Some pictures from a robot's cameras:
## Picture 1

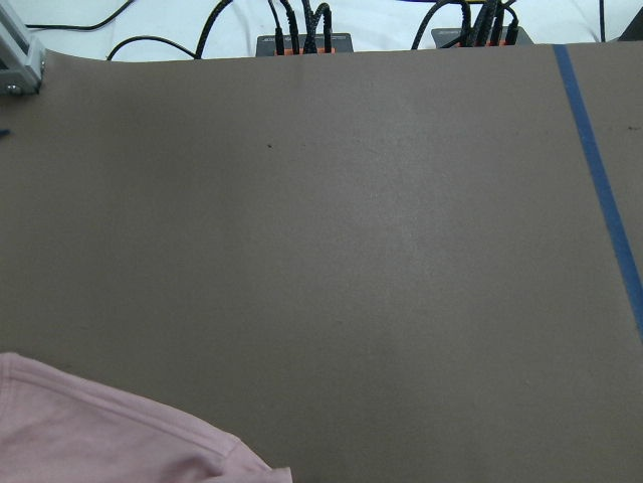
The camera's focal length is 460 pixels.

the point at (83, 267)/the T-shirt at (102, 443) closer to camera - The T-shirt at (102, 443)
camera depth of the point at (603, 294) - 27.3 centimeters
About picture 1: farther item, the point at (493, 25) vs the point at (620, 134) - The point at (493, 25)
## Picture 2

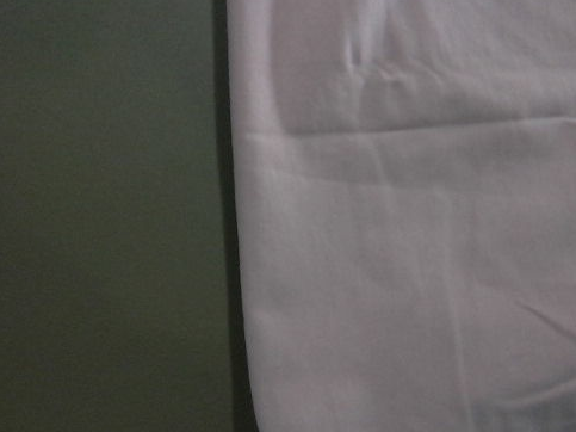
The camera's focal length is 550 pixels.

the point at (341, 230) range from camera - 17.4 centimeters
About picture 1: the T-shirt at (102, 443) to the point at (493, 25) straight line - 45.6 centimeters
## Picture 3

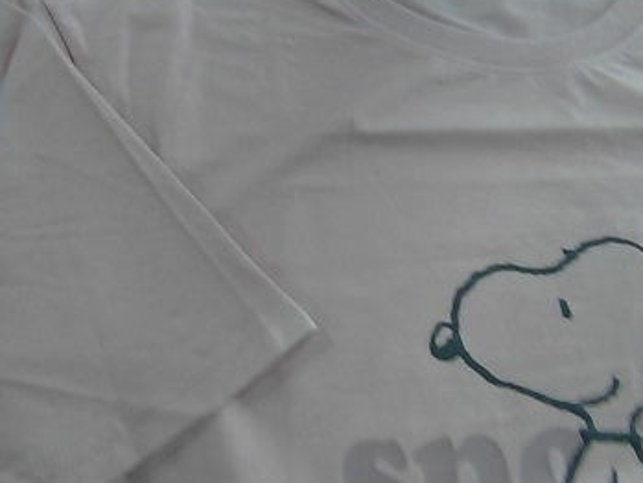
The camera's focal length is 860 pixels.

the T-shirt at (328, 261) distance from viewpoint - 34.4 centimeters
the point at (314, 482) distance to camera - 30.8 centimeters
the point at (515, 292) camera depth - 35.2 centimeters
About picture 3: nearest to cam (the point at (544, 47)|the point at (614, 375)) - The point at (614, 375)
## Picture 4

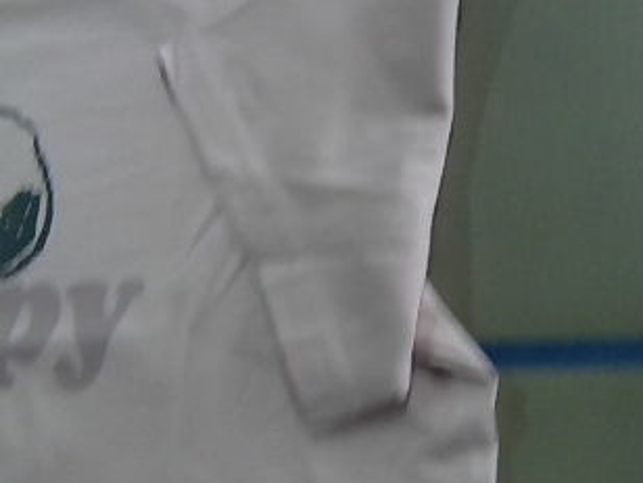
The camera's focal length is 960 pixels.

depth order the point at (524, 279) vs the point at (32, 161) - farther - The point at (32, 161)
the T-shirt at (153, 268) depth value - 38.2 centimeters
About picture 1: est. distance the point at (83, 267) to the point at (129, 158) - 7.8 centimeters
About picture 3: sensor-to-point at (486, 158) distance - 37.6 centimeters
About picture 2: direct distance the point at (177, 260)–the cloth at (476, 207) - 9.7 centimeters
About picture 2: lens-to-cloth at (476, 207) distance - 17.9 centimeters
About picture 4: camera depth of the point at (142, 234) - 38.8 centimeters
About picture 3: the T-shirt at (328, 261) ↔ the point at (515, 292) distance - 7.8 centimeters
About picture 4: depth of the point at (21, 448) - 38.3 centimeters
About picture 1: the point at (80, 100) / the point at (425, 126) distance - 24.1 centimeters
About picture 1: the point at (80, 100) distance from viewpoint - 32.4 centimeters
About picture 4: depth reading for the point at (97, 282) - 39.0 centimeters
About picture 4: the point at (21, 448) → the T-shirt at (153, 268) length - 8.5 centimeters
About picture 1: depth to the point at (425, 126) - 31.9 centimeters
